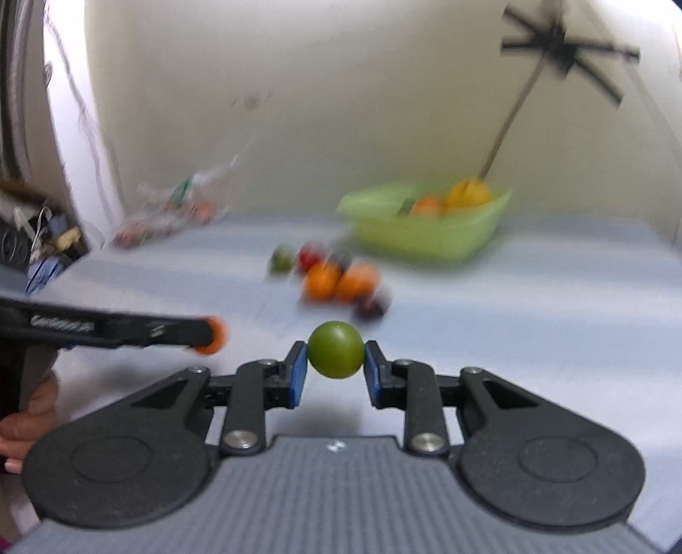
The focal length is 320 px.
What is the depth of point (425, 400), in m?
0.07
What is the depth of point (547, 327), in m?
0.20
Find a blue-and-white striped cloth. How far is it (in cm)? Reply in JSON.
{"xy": [533, 298], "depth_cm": 22.8}
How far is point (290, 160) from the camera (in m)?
0.52
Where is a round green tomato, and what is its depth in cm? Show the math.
Location: (336, 350)
Edges: (336, 321), (336, 379)
Size in the image = 379 − 321 = 58 px
Real size ≈ 2.7 cm
Distance from the camera = focal length × real size / size in the image = 320 × 2.7 / 58 = 14.9 cm
